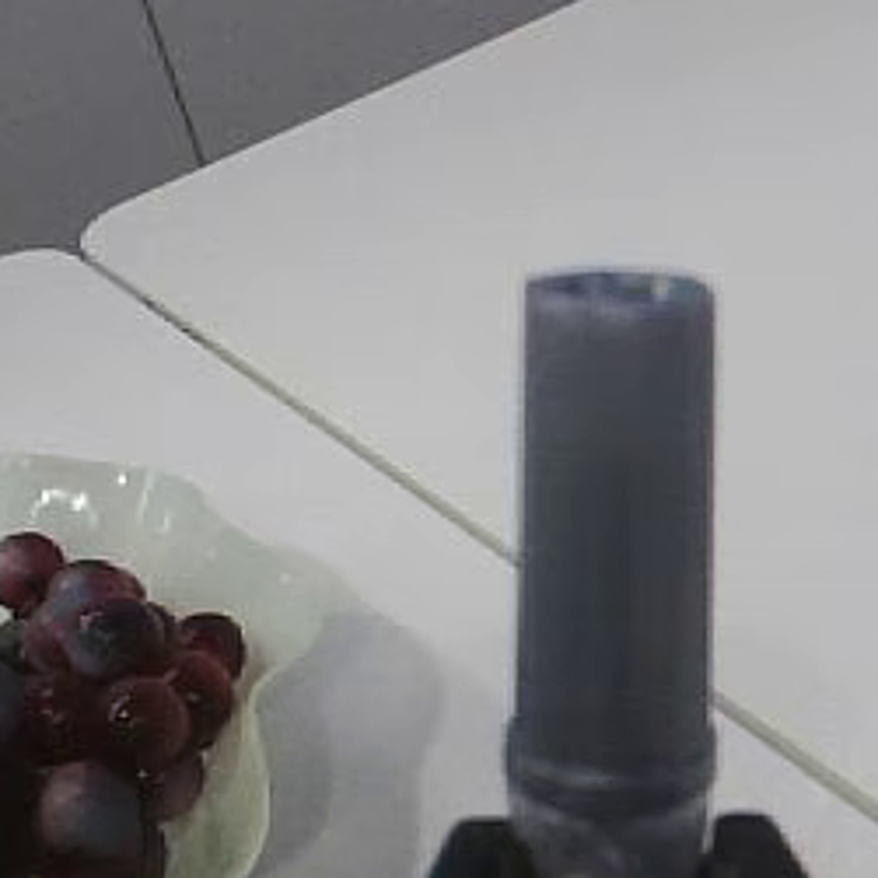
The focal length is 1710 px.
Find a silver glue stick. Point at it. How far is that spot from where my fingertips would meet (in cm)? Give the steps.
Where the fingertips would meet: at (603, 868), depth ≈ 12.1 cm
Silver glue stick: at (613, 683), depth ≈ 10.3 cm
Ahead = object depth − fingertip depth = 10.3 − 12.1 = -1.8 cm
Right of the fingertips ≈ 0.1 cm
Down from the fingertips ≈ -1.5 cm
Total distance = √(ahead² + right² + down²) = √((-1.8)² + 0.1² + (-1.5)²) = 2.3 cm
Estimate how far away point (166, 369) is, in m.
0.61
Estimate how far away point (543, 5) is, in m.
1.29
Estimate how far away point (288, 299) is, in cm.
63.6
